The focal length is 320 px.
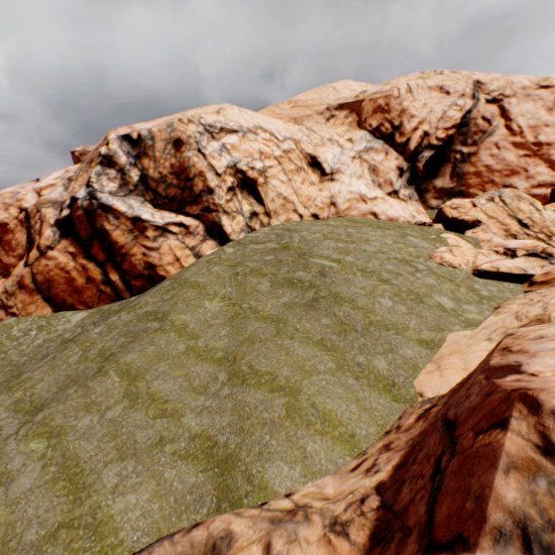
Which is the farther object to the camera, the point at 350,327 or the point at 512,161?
the point at 512,161

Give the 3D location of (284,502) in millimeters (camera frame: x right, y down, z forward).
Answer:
(177, 5233, 7440)

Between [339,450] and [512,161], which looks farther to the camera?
[512,161]

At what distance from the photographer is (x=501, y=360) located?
5.59m

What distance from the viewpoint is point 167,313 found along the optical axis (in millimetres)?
17809

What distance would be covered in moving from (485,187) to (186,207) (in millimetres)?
32754

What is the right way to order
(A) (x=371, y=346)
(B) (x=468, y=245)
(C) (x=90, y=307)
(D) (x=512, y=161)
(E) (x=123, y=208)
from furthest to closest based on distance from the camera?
(D) (x=512, y=161), (C) (x=90, y=307), (E) (x=123, y=208), (B) (x=468, y=245), (A) (x=371, y=346)

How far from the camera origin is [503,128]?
3481cm

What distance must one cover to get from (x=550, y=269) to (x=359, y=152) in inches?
913

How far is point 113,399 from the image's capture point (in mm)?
12630

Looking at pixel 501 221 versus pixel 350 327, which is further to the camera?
pixel 501 221

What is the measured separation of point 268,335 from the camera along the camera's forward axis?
1450 centimetres

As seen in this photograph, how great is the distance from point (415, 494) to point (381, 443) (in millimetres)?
3984

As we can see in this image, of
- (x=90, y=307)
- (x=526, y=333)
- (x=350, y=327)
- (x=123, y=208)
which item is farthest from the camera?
(x=90, y=307)

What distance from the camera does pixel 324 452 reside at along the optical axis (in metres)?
9.25

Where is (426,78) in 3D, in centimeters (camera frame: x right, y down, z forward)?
(1849, -2464, 3877)

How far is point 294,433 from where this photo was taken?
9.71 m

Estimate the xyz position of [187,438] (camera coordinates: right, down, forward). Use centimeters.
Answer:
(-290, 522, 1039)

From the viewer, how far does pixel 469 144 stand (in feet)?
118

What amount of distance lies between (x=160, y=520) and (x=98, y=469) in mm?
2989

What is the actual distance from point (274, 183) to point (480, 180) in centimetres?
2472

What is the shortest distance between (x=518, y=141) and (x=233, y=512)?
43.7 metres

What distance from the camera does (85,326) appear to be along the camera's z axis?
75.5ft
